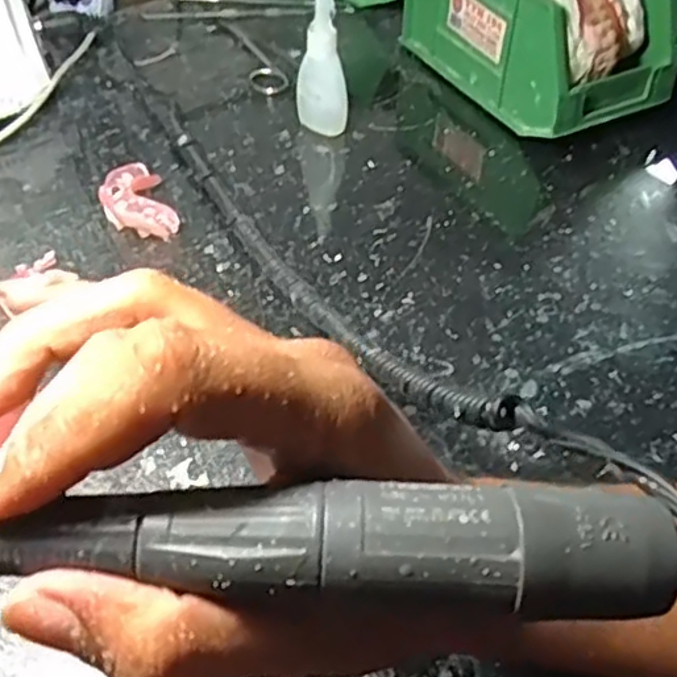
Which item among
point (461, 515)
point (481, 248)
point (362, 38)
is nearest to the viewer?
point (461, 515)

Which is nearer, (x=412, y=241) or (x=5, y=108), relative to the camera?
(x=412, y=241)

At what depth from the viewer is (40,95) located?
48.7 centimetres

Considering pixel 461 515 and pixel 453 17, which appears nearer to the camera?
pixel 461 515

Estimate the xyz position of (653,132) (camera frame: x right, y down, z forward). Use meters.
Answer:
(0.202, -0.132, 0.503)

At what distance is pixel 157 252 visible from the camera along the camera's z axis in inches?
16.44

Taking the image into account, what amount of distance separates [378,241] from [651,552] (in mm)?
288

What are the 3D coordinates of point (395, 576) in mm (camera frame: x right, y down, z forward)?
(11, 47, 157)

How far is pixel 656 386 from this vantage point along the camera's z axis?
36.0cm

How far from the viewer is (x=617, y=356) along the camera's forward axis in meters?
0.369

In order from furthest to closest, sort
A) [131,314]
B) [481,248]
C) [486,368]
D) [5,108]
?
[5,108] > [481,248] > [486,368] > [131,314]

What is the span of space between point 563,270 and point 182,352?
304 mm

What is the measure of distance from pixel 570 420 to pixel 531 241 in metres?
0.122

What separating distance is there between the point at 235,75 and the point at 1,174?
0.167m

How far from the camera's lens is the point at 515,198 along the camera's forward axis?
0.456 meters

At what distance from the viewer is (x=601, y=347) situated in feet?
1.228

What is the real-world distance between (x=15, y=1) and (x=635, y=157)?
387mm

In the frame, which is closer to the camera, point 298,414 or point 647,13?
point 298,414

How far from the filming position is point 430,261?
417 mm

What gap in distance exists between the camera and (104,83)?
532 mm

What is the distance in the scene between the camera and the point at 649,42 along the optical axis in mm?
493

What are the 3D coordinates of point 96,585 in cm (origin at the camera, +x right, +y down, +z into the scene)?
(-4.7, 4.8, 15.8)

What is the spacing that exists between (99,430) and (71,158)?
1.198 feet
